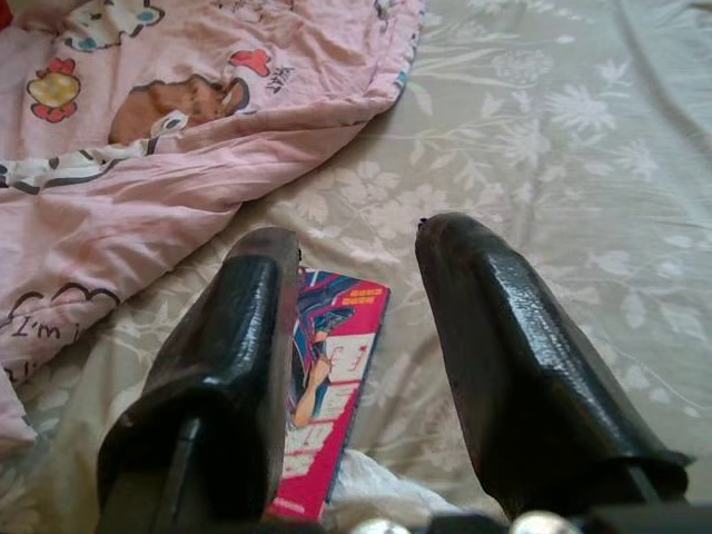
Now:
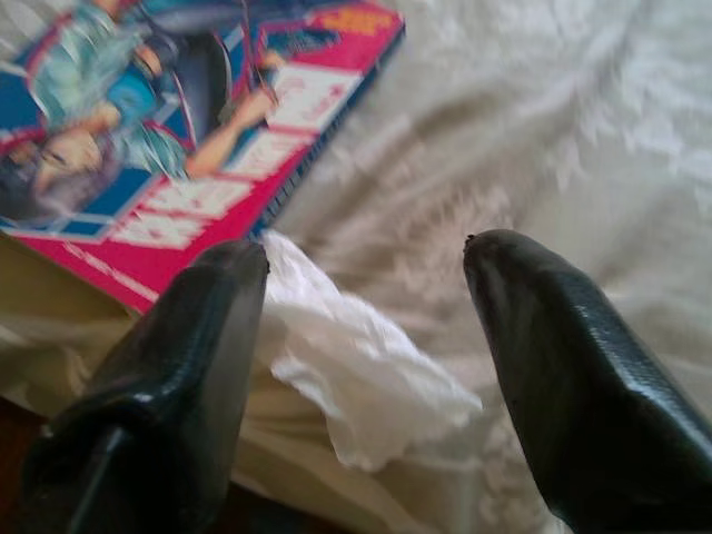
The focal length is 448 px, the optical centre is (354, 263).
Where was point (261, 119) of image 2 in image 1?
[326, 378]
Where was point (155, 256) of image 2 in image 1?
[292, 483]
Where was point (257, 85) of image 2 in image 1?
[317, 356]
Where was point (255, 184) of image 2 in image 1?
[334, 422]
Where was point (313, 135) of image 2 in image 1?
[357, 381]
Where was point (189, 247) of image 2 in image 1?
[309, 472]
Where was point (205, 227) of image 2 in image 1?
[314, 457]
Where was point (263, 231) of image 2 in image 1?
[345, 450]
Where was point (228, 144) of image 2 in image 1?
[312, 399]
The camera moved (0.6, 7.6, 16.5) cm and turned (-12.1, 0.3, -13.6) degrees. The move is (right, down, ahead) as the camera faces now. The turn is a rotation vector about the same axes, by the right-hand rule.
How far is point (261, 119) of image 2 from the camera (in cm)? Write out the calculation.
In image 1: (326, 378)
Lens distortion: small
With the camera's turn undone = (326, 378) rotated by (12.1, -0.3, 13.6) degrees = (310, 272)
Parallax in y = 272 - 119 = 153 px
Pixels from centre = 272 - 263 = 9 px
Depth = (focal length × move down - pixels from centre × move ahead) / parallax = (448 × 7.6 - 9 × 16.5) / 153 = (3404.8 - 148.5) / 153 = 3256.3 / 153 = 21.3 cm
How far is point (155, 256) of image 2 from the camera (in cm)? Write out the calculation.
In image 1: (292, 483)
Lens distortion: small
With the camera's turn undone = (292, 483) rotated by (12.1, -0.3, 13.6) degrees = (258, 357)
Parallax in x = 258 - 155 = 103 px
Pixels from centre = 258 - 354 = -96 px
Depth = (focal length × move right - pixels from centre × move ahead) / parallax = (448 × 0.6 - (-96) × 16.5) / 103 = (268.8 - (-1584)) / 103 = 1852.8 / 103 = 18.0 cm
